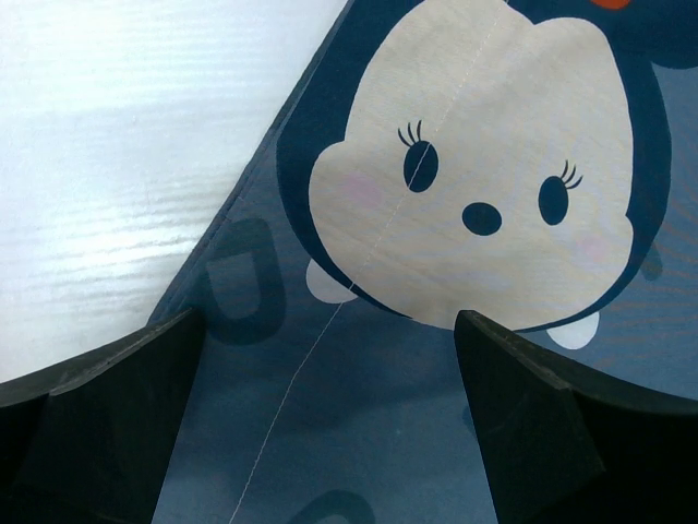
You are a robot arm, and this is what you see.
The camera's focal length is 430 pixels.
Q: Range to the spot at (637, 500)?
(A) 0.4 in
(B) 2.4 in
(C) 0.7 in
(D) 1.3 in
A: (B)
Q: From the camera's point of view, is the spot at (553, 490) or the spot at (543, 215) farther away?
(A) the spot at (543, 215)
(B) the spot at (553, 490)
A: (A)
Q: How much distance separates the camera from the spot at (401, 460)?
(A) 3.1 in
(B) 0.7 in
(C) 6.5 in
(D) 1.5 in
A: (C)
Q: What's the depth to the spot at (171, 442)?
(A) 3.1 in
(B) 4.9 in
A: (B)
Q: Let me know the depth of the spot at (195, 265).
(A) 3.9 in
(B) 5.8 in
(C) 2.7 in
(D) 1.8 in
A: (B)
